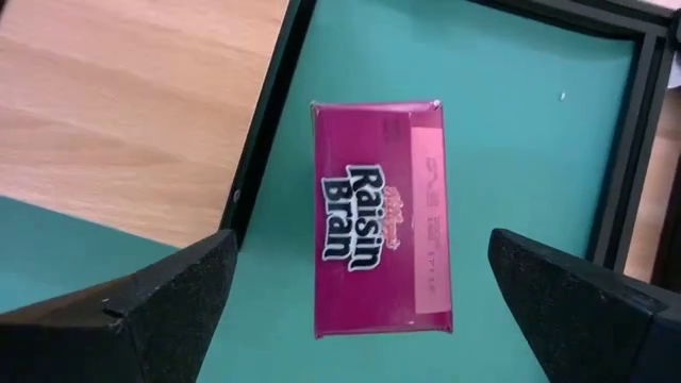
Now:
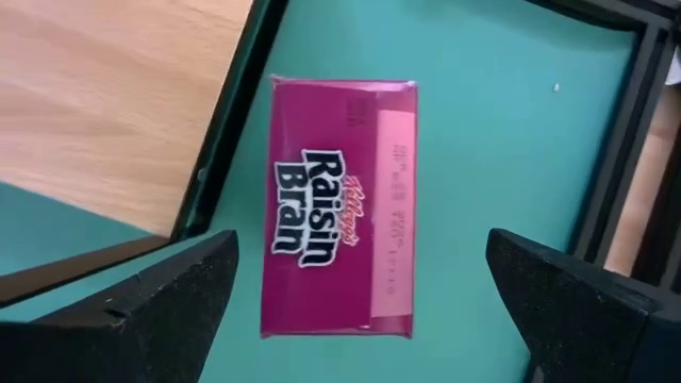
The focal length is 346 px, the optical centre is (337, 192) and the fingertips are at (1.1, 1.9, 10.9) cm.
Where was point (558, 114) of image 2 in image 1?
[566, 122]
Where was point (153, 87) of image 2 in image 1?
[189, 117]
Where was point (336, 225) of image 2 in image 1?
[380, 231]
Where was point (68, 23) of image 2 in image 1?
[107, 62]
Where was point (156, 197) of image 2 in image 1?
[197, 219]
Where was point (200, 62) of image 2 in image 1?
[232, 92]
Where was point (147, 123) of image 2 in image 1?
[187, 151]
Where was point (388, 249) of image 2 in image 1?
[427, 251]
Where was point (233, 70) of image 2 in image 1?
[262, 97]
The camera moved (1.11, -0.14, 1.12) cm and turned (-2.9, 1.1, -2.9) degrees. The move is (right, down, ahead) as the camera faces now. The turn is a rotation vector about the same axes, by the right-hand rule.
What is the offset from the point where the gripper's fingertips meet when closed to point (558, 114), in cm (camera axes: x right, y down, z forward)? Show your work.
Same point in image 1: (566, 122)
Lens distortion: small
Without the rotation = (566, 122) rotated by (2.9, -1.1, 2.9) degrees = (563, 116)
Shift in x = 563 - 558 = 5 px, too small to triangulate
Estimated depth ~ 21.2 cm
Right of the camera ~ 13.7 cm
Down from the camera ~ -4.9 cm
Offset = (right, down, depth) - fingertips = (13.7, -4.9, 21.2) - (1.1, 1.9, 10.9) = (12.6, -6.8, 10.3) cm
Would the fingertips close on that exact spot? no
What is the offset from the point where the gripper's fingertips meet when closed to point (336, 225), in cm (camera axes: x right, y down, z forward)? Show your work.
Same point in image 1: (380, 231)
Lens distortion: small
Without the rotation = (380, 231) rotated by (2.9, -1.1, 2.9) degrees = (372, 215)
Shift in x = 372 - 336 = 36 px
Pixels from centre = 372 - 337 = 35 px
Depth = (focal length * move right - pixels from centre * move ahead) / shift = (346 * 1.11 - 35 * 1.12) / 36 = (384.06 - 39.2) / 36 = 344.86 / 36 = 9.6 cm
Right of the camera = (x - centre x) * depth / focal length = (336 - 337) * 9.6 / 346 = 0.0 cm
Down from the camera = (y - centre y) * depth / focal length = (225 - 192) * 9.6 / 346 = 0.9 cm
Offset = (right, down, depth) - fingertips = (0.0, 0.9, 9.6) - (1.1, 1.9, 10.9) = (-1.1, -1.0, -1.3) cm
Would the fingertips close on that exact spot? maybe
